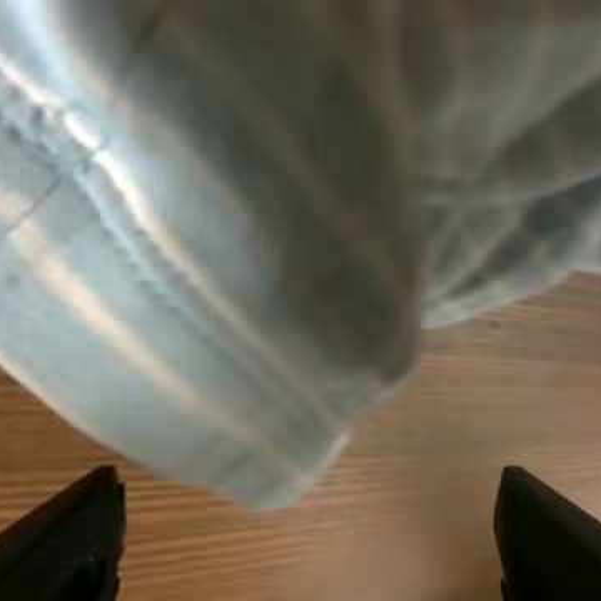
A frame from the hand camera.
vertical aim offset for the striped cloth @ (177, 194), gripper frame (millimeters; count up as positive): 57
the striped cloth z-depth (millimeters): 58
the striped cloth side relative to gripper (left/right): left
